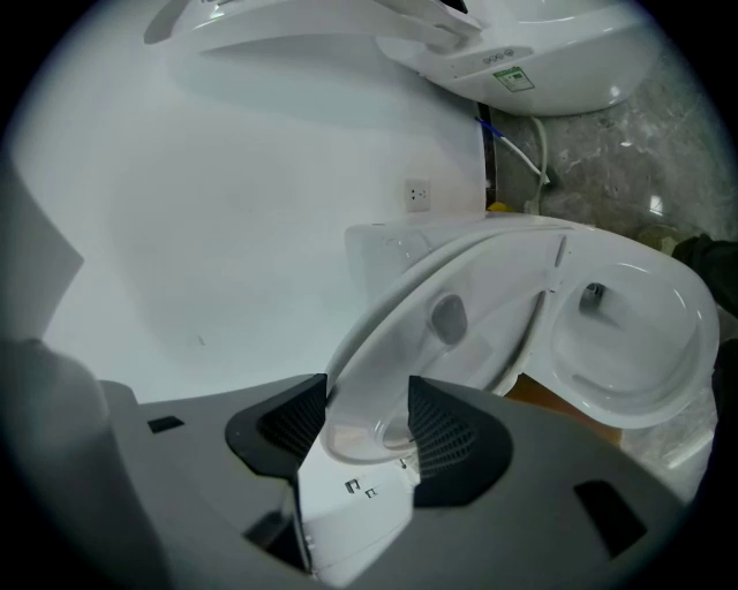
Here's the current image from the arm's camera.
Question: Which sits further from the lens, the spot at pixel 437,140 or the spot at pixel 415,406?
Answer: The farther one is the spot at pixel 437,140.

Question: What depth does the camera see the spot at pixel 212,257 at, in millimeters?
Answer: About 264 millimetres.

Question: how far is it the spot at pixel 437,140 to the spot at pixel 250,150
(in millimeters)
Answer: Roughly 482 millimetres in a straight line.

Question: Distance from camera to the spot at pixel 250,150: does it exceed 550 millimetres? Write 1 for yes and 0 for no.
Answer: 0

